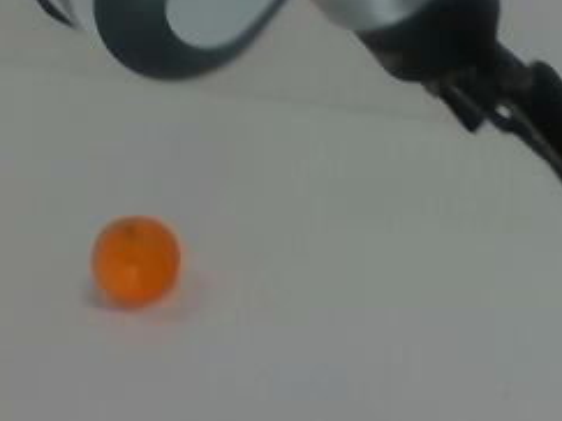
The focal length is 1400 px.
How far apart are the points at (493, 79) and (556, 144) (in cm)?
4.7
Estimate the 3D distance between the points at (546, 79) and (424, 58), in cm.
6.4
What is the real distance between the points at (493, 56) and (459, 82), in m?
0.03
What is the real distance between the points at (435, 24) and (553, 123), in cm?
8.4
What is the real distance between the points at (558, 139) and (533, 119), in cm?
2.3
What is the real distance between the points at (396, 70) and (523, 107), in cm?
7.0
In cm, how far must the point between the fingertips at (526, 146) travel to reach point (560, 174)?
5.3
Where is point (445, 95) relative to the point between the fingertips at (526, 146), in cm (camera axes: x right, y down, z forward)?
-4.7, -3.1, 0.8
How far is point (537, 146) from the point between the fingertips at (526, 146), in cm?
7.3
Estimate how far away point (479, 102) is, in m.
0.76
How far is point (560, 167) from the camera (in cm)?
78.2
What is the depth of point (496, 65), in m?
0.74
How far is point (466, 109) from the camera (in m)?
0.85
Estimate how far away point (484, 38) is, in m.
0.73
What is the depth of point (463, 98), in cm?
75.8
